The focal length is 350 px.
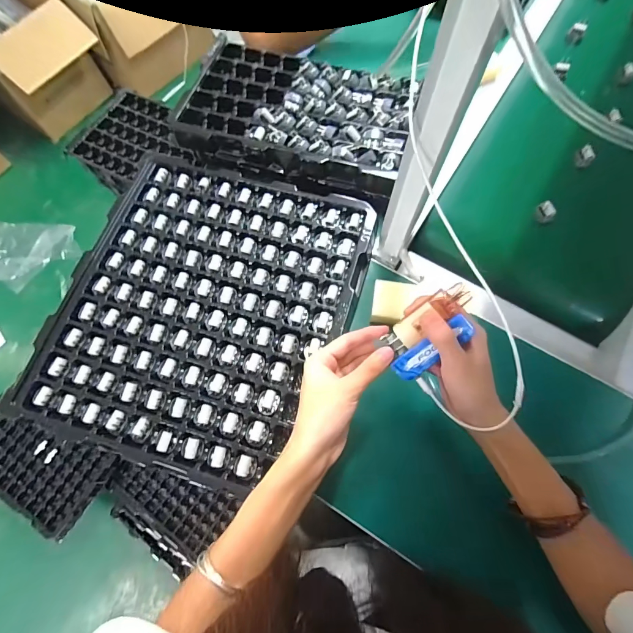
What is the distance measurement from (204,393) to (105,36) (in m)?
1.661

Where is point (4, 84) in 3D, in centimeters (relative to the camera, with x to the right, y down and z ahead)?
(-114.0, -84.9, 129.5)

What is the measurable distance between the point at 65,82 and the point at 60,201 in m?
0.486

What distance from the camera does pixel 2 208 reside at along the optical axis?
143.0 centimetres

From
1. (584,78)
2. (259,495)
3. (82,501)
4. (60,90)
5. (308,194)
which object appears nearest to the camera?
(259,495)

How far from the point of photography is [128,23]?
137.5 centimetres

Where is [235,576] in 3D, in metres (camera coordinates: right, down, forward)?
(-0.067, 0.216, 0.295)

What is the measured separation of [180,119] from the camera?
1.677ft

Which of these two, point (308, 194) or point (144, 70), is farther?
point (144, 70)

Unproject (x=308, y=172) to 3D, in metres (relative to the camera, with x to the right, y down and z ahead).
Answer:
(-0.011, -0.205, 0.504)

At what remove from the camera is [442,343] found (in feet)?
0.982

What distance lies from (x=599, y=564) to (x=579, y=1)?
3.079ft

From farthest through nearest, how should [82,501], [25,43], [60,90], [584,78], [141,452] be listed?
1. [60,90]
2. [25,43]
3. [82,501]
4. [584,78]
5. [141,452]

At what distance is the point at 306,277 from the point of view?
0.470 m

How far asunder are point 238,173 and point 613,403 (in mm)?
573

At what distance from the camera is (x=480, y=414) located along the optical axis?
0.310 meters

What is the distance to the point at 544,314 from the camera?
0.550m

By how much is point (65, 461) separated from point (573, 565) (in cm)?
113.7

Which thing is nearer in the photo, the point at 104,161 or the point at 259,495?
the point at 259,495

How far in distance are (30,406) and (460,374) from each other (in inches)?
19.10

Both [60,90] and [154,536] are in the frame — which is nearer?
[154,536]

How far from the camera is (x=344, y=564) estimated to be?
16.61 inches

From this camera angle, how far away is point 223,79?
0.549 metres
